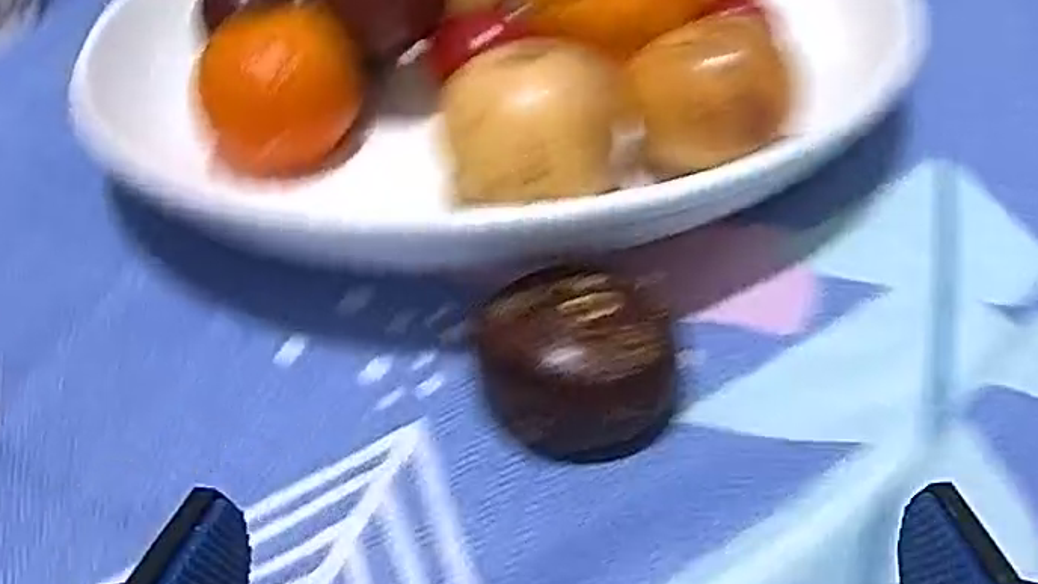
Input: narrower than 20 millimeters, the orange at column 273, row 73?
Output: no
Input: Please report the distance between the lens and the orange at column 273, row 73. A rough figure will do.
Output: Close to 0.22 meters.
